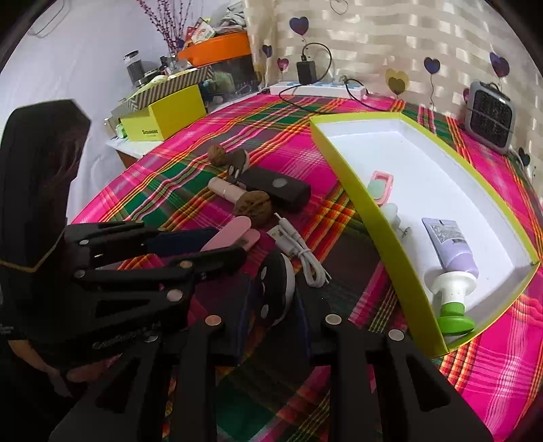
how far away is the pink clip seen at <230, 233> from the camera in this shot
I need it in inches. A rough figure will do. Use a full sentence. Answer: Along the camera's viewing axis, the pink clip seen at <230, 233> is 6 in out.
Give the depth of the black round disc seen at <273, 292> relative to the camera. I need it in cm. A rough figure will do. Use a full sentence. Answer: The black round disc seen at <273, 292> sits 11 cm from the camera.
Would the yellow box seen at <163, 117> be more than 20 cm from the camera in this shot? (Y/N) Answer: Y
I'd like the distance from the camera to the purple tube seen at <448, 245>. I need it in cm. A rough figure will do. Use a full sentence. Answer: Measured from the camera, the purple tube seen at <448, 245> is 12 cm away.
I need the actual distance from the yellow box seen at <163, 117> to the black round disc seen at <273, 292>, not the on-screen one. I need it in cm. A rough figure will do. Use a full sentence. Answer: Measured in 3D, the distance from the yellow box seen at <163, 117> to the black round disc seen at <273, 292> is 46 cm.
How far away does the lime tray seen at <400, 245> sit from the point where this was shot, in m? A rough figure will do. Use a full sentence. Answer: The lime tray seen at <400, 245> is at a depth of 0.10 m.
